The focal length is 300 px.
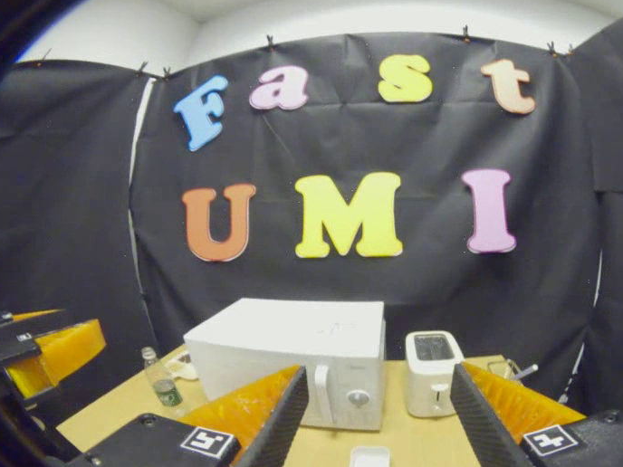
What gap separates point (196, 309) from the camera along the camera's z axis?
1.07 metres

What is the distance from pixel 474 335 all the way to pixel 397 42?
1.33 metres

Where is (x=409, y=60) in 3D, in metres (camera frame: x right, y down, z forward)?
(0.333, -0.791, 0.895)

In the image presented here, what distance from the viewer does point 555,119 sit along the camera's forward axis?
707 millimetres

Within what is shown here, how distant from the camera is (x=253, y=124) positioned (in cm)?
104.7

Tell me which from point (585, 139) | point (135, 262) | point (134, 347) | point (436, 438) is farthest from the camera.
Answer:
point (135, 262)

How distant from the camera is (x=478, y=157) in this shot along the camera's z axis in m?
0.82

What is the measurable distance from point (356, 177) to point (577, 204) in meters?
0.81

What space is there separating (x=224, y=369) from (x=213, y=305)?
57.4 cm

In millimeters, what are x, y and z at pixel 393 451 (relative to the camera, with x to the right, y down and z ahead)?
(134, 483, 395)

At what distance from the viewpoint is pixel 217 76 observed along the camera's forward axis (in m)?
1.02

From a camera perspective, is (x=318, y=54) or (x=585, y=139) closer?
(x=585, y=139)

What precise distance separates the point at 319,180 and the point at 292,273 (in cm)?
38.1

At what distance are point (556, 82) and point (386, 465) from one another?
4.926 feet

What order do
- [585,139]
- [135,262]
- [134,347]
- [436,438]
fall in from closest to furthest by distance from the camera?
[436,438]
[585,139]
[134,347]
[135,262]

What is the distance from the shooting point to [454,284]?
829 millimetres

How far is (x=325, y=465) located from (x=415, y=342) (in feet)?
1.31

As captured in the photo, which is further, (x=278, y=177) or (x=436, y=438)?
(x=278, y=177)

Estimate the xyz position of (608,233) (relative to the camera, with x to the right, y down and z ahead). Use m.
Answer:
(0.996, -0.038, 0.591)

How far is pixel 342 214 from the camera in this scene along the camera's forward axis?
0.97 meters

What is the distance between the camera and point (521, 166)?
751 millimetres

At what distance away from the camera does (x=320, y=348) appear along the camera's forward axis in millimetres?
477

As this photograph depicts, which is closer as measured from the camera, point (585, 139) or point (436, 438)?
point (436, 438)
